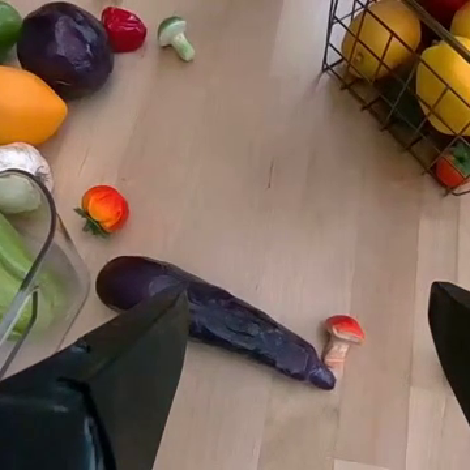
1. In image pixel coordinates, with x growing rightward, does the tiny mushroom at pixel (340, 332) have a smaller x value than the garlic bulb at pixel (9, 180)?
no
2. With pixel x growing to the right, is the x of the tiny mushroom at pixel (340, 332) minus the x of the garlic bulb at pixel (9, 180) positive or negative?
positive
